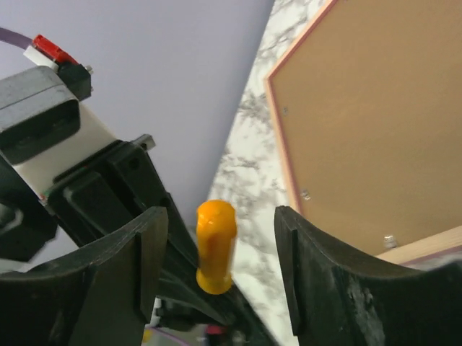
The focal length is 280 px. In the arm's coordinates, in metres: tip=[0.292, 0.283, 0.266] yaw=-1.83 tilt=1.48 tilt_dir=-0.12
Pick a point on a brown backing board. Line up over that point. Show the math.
Brown backing board: at (364, 91)
Going straight down, the gripper lands at: (445, 263)
Error right in the picture ≈ -0.015 m
Error up in the picture ≈ 0.231 m
Picture right, in the arm's axes = (cos(yaw), sin(yaw)) = (cos(-1.83), sin(-1.83)) = (-0.256, -0.967)
Picture up, in the arm's axes = (-sin(yaw), cos(yaw)) = (0.967, -0.256)
Move = error right × picture right + error up × picture up = -0.015 × (-0.256, -0.967) + 0.231 × (0.967, -0.256) = (0.227, -0.045) m
New position = tip + move = (0.292, 0.283) + (0.227, -0.045) = (0.519, 0.238) m
Distance to move = √(0.227² + (-0.045)²) = 0.231 m
Lined up before moving (within 0.02 m)? 0.231 ≥ 0.02, so no
